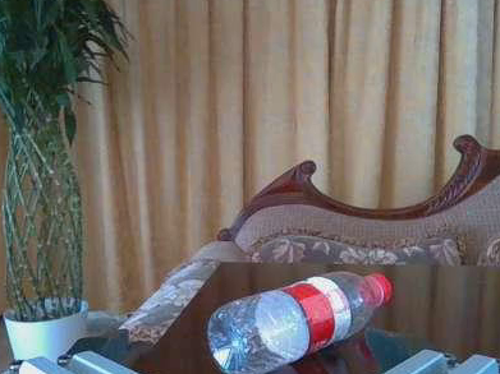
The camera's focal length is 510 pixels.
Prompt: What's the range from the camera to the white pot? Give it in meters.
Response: 1.905 meters

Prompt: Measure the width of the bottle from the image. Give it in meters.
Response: 0.057 meters

